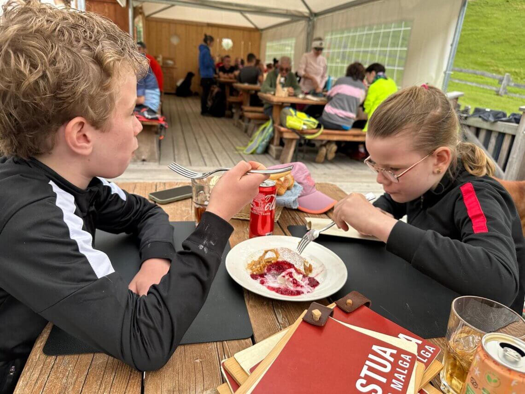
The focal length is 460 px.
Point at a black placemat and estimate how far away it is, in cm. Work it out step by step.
Location: (205, 324)
Endpoints: (54, 326), (244, 302)
Apparent size = sqrt((244 - 54)**2 + (326 - 302)**2) = 192 px
Physical size ~ 29.6 cm
Depth = focal length * physical size / apparent size = 460 * 29.6 / 192 = 70.9 cm
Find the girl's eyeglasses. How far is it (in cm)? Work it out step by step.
Location: (389, 172)
Endpoints: (368, 167), (433, 152)
Apparent size = sqrt((433 - 368)**2 + (167 - 152)**2) = 67 px
Physical size ~ 13.6 cm
Depth = focal length * physical size / apparent size = 460 * 13.6 / 67 = 93.4 cm
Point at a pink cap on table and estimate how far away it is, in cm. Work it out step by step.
Location: (308, 191)
Endpoints: (289, 162), (323, 212)
Apparent size = sqrt((323 - 289)**2 + (212 - 162)**2) = 60 px
Physical size ~ 15.4 cm
Depth = focal length * physical size / apparent size = 460 * 15.4 / 60 = 118.1 cm
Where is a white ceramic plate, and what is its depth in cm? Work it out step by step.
Location: (310, 254)
Endpoints: (226, 258), (347, 274)
Apparent size = sqrt((347 - 226)**2 + (274 - 258)**2) = 122 px
Physical size ~ 21.9 cm
Depth = focal length * physical size / apparent size = 460 * 21.9 / 122 = 82.6 cm
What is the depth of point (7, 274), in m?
0.603
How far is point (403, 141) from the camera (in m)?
0.911
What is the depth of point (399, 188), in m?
0.959
